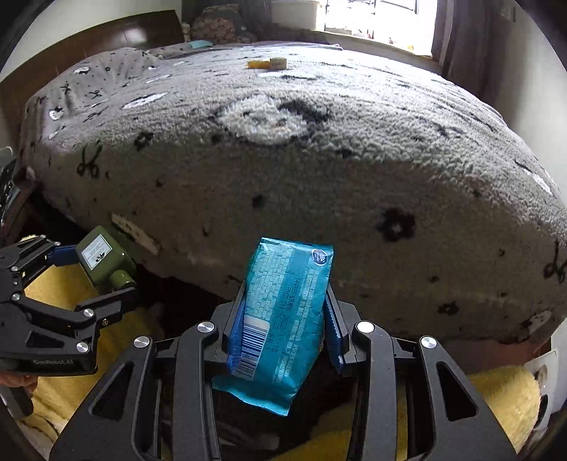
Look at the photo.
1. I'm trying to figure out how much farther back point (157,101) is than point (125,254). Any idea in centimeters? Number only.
8.9
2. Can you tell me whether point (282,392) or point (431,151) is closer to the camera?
point (282,392)
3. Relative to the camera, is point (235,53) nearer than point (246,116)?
No
